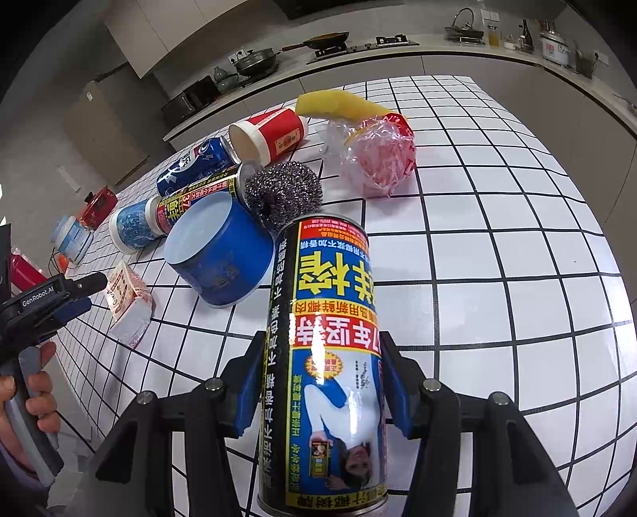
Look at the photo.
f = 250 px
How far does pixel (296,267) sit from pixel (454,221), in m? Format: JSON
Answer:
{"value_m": 0.116}
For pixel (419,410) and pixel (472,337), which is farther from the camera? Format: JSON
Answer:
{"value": "pixel (472,337)"}
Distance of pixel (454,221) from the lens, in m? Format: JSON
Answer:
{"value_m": 0.148}
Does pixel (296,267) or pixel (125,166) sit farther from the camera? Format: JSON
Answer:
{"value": "pixel (125,166)"}
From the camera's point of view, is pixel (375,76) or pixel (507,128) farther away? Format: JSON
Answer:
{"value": "pixel (375,76)"}
